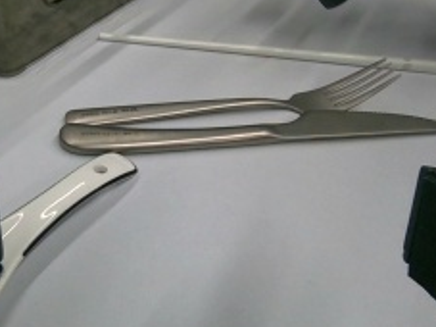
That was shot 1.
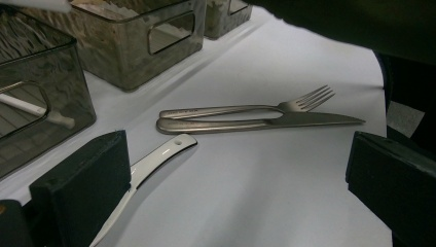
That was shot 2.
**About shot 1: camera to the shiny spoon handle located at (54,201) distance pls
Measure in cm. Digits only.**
16.9

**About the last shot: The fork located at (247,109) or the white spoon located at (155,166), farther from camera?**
fork

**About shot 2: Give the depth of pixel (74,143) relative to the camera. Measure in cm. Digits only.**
18.8

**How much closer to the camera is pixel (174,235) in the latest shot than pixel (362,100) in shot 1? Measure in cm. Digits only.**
13.0

